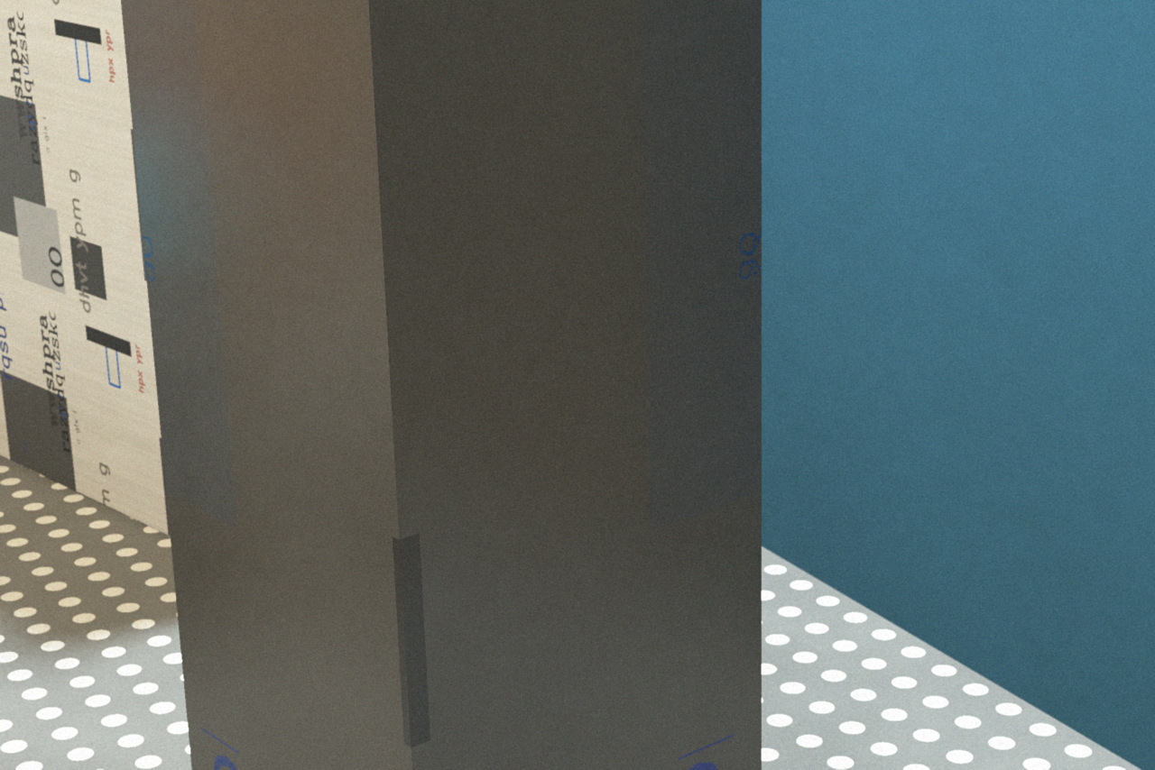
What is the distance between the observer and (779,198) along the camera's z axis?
78.4 cm

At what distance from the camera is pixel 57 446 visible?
0.59 metres

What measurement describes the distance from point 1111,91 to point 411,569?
364 millimetres

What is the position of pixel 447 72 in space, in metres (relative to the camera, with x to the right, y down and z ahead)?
(-0.018, -0.043, 0.310)

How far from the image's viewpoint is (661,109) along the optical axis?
0.34m

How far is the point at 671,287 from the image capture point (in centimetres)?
34.7

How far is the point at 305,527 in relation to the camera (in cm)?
34.4

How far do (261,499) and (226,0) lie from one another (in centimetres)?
7.8

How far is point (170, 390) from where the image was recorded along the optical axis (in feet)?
1.21

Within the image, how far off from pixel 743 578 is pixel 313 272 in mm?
94

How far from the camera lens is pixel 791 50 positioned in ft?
2.50

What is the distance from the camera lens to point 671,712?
37.0 centimetres

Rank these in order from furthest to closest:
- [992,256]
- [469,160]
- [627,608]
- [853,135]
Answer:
[853,135]
[992,256]
[627,608]
[469,160]

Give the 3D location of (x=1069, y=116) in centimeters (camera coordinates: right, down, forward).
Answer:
(14.0, -7.7, 64.5)

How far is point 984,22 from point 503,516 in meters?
0.38

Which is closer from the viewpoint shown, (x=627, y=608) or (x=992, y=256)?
(x=627, y=608)

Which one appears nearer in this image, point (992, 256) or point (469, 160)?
point (469, 160)

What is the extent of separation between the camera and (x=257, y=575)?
0.36m

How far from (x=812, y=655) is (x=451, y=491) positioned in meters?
0.18

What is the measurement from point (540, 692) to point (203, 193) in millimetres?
92

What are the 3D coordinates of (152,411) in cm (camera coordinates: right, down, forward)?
(-10.4, 0.6, 55.1)

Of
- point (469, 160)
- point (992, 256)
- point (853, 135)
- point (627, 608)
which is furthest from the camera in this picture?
point (853, 135)
